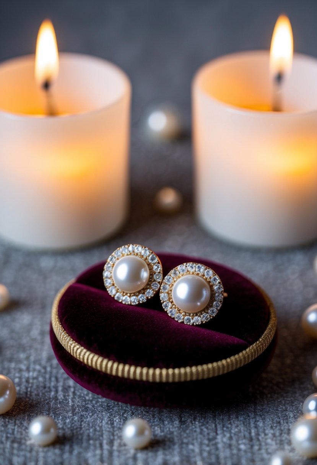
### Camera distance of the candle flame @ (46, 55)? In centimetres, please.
about 31.6 centimetres

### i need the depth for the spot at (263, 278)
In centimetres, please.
about 30.4 centimetres

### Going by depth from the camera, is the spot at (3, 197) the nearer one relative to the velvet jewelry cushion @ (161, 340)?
no

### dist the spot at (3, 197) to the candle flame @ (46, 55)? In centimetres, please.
about 4.8 centimetres

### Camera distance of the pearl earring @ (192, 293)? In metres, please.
about 0.249 metres

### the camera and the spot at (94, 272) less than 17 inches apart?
yes

